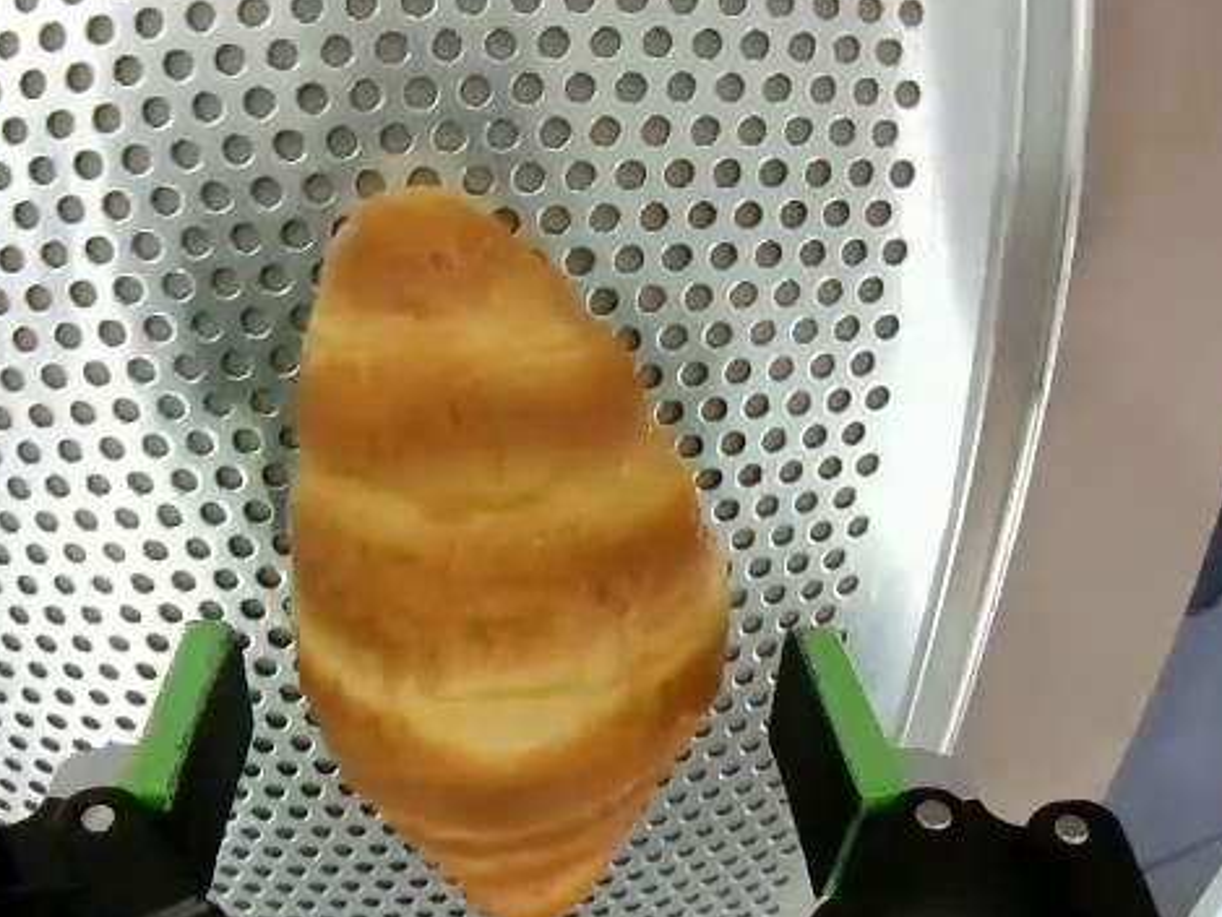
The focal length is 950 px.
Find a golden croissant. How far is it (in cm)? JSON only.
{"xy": [498, 545], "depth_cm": 12.0}
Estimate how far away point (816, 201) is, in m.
0.151
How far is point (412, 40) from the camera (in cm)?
13.5
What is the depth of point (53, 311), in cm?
14.4
